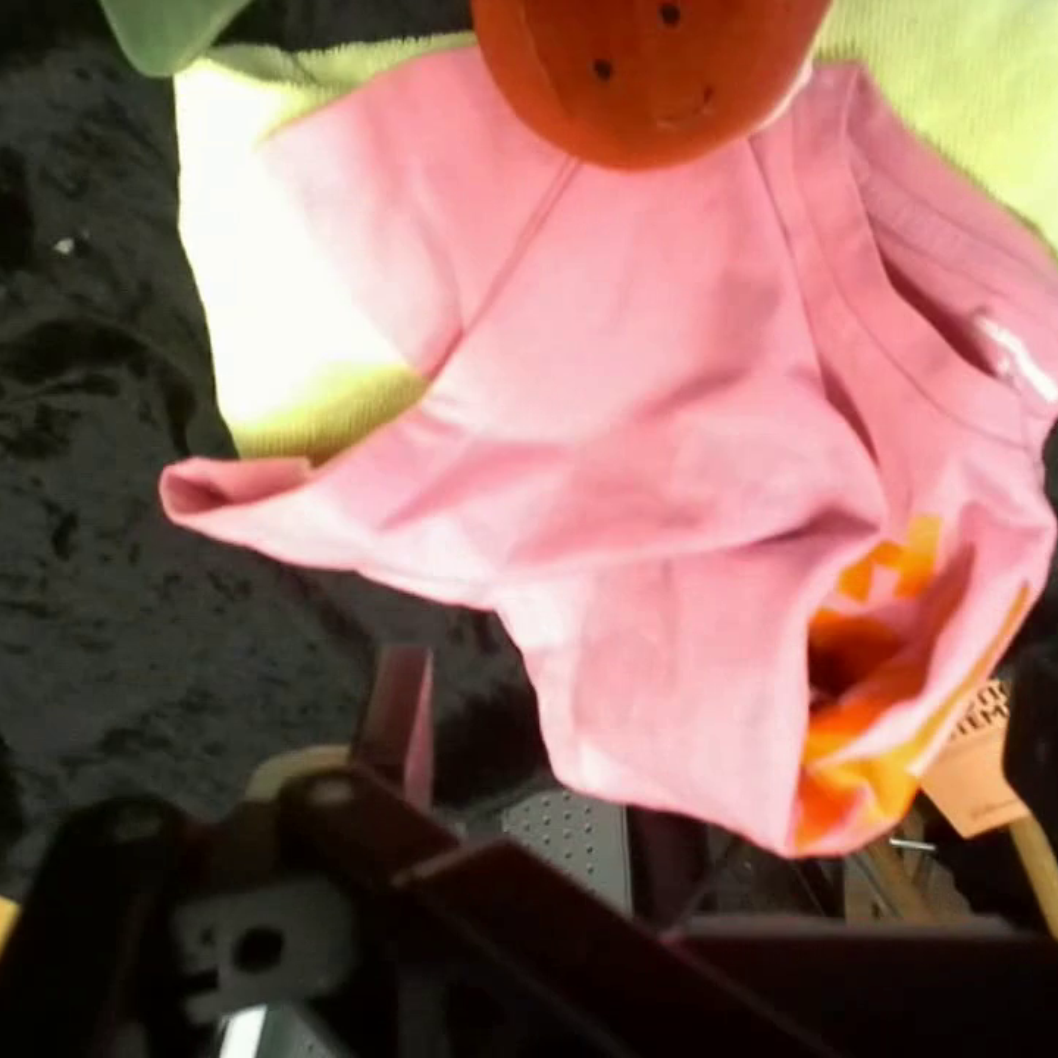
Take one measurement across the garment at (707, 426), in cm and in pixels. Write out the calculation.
Actual span ≈ 17.8 cm
Opposite edges: (379, 331), (1053, 527)
Span in pixels = √((1053 − 379)² + (527 − 331)²) = 702 px
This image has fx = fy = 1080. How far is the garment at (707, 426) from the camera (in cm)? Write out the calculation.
Depth = focal length × actual span / span in pixels = 1080 × 17.8 / 702 = 27.4 cm
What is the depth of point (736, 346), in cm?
26.1
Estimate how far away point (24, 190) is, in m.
0.30
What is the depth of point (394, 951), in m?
0.10
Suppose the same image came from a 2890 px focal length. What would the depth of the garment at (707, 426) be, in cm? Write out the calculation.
Depth = focal length × actual span / span in pixels = 2890 × 17.8 / 702 = 73.3 cm
